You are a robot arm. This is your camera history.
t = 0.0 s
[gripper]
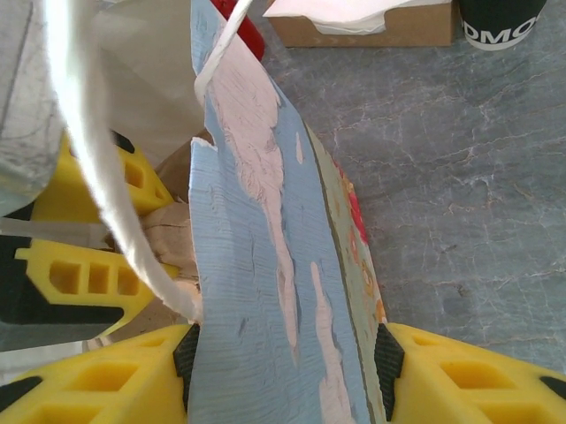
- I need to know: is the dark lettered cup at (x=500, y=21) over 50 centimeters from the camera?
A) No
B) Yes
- A) No
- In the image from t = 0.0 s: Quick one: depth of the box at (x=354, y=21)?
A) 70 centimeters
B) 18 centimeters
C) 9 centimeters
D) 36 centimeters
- D) 36 centimeters
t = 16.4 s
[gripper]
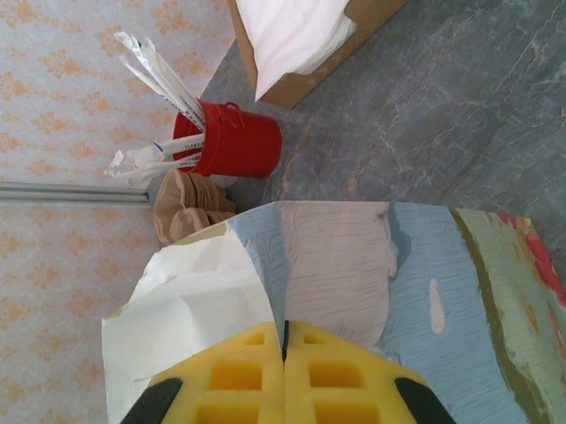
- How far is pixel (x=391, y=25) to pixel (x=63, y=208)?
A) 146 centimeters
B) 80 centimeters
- B) 80 centimeters
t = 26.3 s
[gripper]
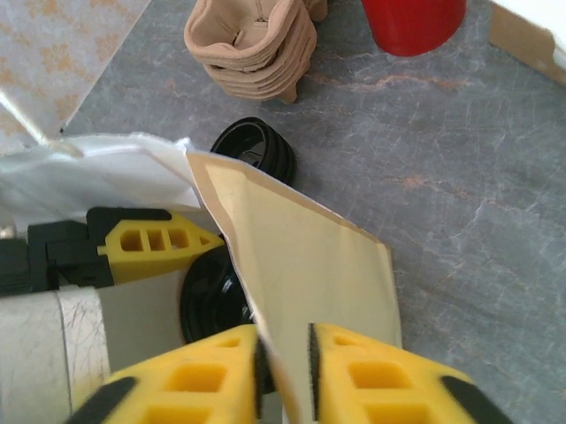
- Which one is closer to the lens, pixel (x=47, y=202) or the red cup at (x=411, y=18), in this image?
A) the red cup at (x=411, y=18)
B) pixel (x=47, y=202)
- B) pixel (x=47, y=202)
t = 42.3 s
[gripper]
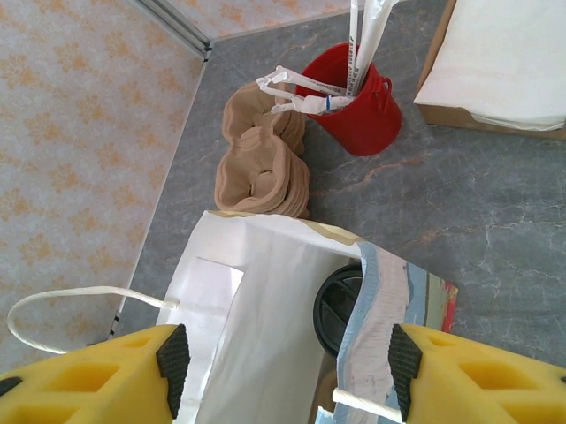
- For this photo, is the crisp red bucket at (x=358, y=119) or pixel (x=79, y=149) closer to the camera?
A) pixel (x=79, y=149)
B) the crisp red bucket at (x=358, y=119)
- B) the crisp red bucket at (x=358, y=119)
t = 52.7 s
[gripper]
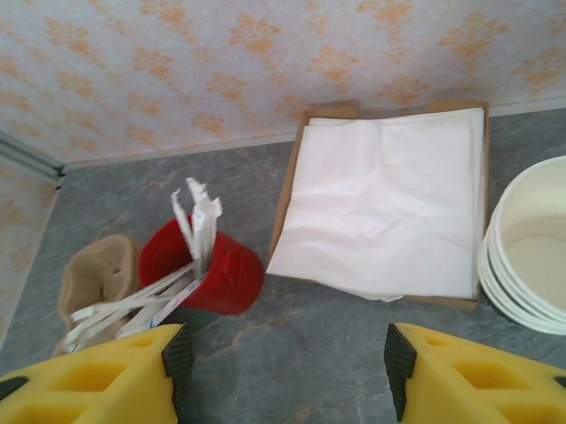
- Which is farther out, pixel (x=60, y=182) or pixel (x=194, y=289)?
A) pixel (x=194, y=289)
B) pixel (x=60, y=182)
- B) pixel (x=60, y=182)
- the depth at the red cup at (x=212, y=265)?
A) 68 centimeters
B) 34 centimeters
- B) 34 centimeters
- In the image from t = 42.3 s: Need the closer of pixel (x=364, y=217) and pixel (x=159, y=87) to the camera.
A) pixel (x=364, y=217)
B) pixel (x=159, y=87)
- A) pixel (x=364, y=217)
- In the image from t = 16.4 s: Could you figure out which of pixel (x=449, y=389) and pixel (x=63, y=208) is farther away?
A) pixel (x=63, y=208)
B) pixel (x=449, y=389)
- A) pixel (x=63, y=208)
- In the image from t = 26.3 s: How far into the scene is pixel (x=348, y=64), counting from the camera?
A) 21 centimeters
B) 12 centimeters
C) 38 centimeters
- C) 38 centimeters
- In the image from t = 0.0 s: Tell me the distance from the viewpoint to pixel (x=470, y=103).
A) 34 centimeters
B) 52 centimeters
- A) 34 centimeters
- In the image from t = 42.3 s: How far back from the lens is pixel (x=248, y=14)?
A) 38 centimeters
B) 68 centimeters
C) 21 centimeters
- B) 68 centimeters
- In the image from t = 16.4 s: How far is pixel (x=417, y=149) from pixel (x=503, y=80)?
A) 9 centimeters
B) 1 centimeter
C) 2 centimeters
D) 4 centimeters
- A) 9 centimeters
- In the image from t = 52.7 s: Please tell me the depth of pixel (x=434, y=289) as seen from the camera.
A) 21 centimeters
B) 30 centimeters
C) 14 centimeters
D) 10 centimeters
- B) 30 centimeters
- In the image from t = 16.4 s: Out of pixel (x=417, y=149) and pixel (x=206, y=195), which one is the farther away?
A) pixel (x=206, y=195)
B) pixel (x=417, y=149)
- A) pixel (x=206, y=195)
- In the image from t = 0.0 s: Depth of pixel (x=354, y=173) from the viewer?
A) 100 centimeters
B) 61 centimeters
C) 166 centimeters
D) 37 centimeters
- D) 37 centimeters
